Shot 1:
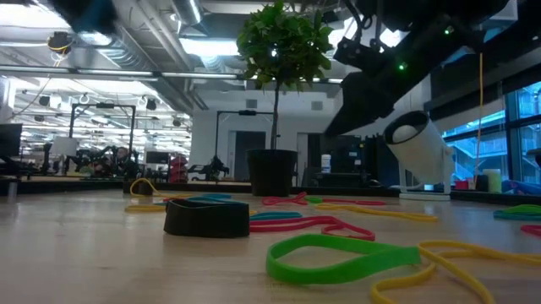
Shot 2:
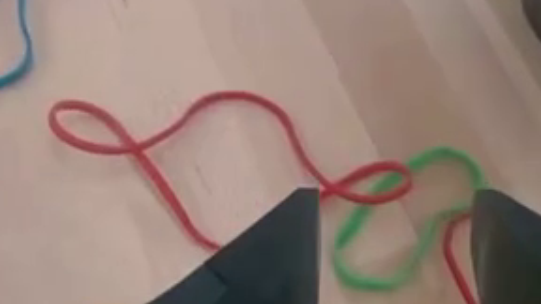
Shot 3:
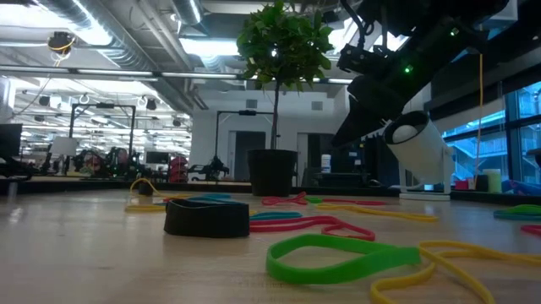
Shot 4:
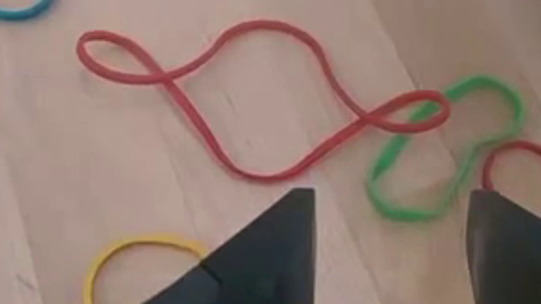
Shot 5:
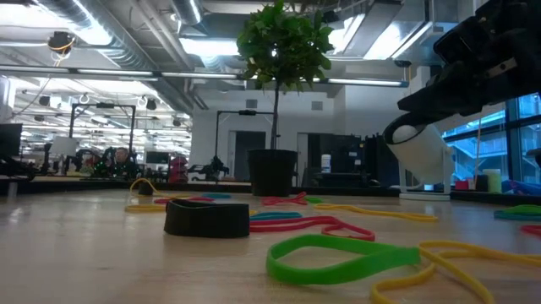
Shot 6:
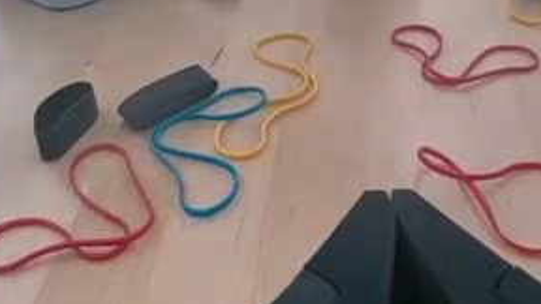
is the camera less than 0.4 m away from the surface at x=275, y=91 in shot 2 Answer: Yes.
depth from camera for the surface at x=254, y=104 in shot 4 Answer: It's about 0.214 m away.
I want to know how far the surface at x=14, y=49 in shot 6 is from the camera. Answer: About 0.453 m.
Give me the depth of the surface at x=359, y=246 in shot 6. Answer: Its depth is about 0.081 m.
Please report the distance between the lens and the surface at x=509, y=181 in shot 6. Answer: About 0.301 m from the camera.
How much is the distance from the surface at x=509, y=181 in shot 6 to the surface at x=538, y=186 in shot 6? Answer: Around 0.014 m, point to point.
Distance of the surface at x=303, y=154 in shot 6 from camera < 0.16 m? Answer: No.
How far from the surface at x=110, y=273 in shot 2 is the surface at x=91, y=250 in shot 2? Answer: The distance is about 0.010 m.
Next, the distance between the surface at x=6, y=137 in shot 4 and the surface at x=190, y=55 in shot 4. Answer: Approximately 0.064 m.
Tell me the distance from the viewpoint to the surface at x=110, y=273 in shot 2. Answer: It's 0.199 m away.
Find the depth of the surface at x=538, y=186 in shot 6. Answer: Its depth is about 0.296 m.
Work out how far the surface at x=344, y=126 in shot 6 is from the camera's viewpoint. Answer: That's 0.348 m.
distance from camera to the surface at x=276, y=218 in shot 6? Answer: The depth is 0.297 m.
